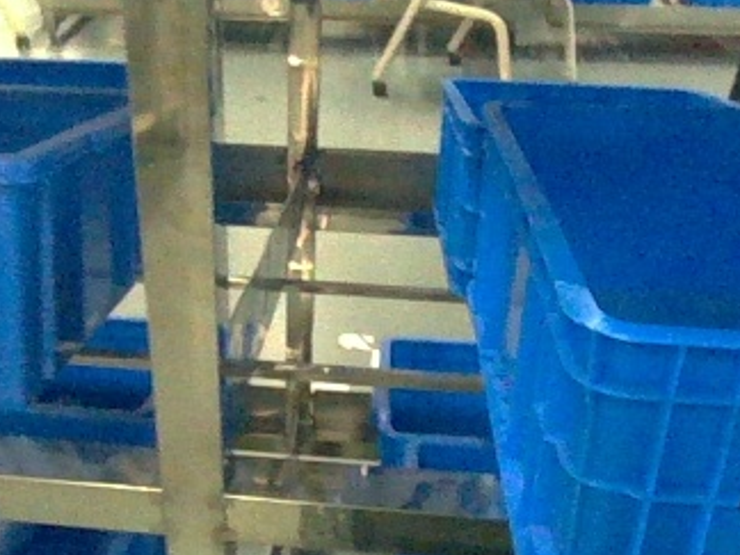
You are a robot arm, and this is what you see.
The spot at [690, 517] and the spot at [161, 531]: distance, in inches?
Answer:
I get 12.4 in.
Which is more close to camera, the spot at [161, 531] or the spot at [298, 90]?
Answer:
The closer one is the spot at [161, 531].
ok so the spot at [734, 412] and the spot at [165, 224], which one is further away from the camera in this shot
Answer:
Farther: the spot at [165, 224]
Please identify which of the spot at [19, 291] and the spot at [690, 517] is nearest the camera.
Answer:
The closer one is the spot at [690, 517].
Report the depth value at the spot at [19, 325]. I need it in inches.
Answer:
It's roughly 22.8 in from the lens.
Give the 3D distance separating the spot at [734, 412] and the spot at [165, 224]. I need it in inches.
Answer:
Straight line: 10.8 in.
